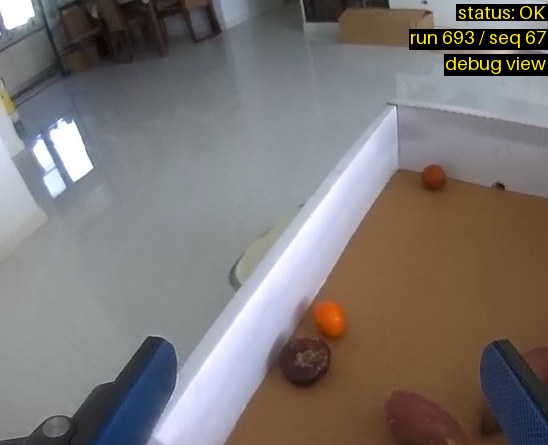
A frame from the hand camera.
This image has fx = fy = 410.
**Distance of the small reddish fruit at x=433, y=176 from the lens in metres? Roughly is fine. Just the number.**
0.5

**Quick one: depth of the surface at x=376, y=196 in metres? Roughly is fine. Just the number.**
0.5

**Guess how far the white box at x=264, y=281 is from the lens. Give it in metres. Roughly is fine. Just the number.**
0.3

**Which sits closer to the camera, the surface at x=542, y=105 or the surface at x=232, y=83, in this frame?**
surface at x=542, y=105

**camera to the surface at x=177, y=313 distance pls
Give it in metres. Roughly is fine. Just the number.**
1.2

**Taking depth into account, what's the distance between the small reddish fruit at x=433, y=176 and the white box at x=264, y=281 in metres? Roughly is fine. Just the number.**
0.3

